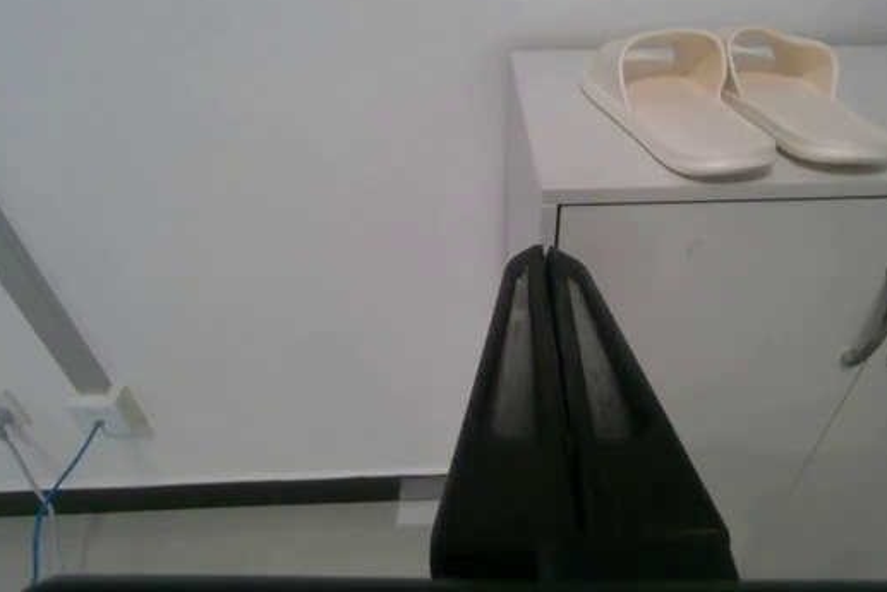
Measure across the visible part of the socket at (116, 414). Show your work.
Actual size ≈ 8.9 cm
Opposite edges: (81, 426), (138, 407)
Size in the image = √((138 - 81)² + (426 - 407)²) = 60 px
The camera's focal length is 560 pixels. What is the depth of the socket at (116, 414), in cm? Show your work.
Distance = focal length · actual size / size in the image = 560 · 8.9 / 60 = 83.1 cm
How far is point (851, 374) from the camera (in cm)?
48.1
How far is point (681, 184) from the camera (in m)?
0.352
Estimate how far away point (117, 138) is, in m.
0.628
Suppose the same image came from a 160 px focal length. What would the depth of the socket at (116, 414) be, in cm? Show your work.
Distance = focal length · actual size / size in the image = 160 · 8.9 / 60 = 23.7 cm
